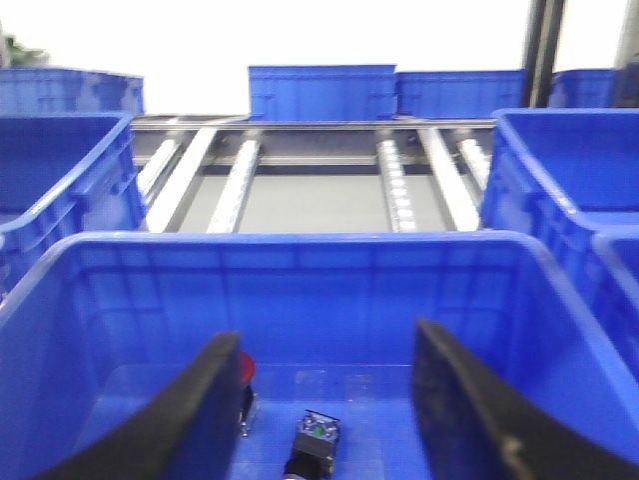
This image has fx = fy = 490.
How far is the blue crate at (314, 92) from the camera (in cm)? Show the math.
Actual size ≈ 37.4 cm
Opposite edges: (251, 94), (394, 92)
Size in pixels = √((394 - 251)² + (94 - 92)²) = 143 px
Depth = focal length × actual size / size in pixels = 490 × 37.4 / 143 = 128.2 cm
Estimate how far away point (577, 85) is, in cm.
139.5
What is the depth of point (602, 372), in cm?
30.9
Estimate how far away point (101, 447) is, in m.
0.07
